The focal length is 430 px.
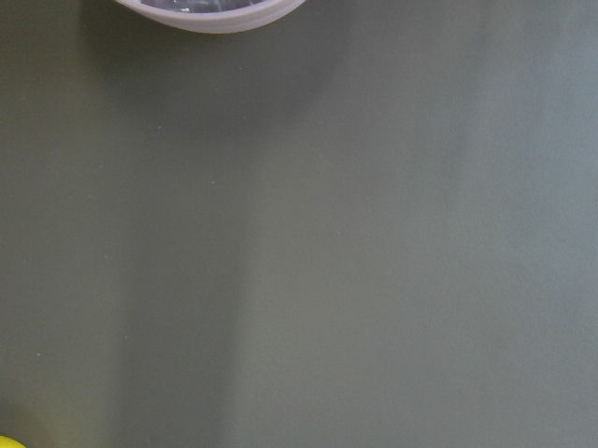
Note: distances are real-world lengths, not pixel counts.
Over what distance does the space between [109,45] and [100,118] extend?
5.4cm

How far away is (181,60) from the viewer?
32.1cm

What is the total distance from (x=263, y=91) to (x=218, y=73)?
36mm

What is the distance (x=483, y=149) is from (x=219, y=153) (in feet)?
0.647

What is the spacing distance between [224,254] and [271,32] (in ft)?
0.555

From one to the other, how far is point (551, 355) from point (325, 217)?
0.663 ft

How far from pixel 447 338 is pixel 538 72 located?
210 mm

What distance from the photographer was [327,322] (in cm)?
32.9

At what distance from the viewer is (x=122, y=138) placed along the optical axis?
0.325 meters

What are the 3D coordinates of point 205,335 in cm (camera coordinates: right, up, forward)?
(-7.3, -8.7, 33.1)

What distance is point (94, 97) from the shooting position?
323 millimetres

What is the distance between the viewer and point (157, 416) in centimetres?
33.5

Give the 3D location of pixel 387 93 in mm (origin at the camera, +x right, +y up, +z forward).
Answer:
(65, 96, 320)

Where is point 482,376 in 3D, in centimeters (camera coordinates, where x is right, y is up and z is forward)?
(13.9, -11.8, 33.0)

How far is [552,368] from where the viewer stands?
32.9cm

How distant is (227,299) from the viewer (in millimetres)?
329

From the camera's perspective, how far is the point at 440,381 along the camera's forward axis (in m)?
0.330

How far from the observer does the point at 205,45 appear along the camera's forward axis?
1.051 ft
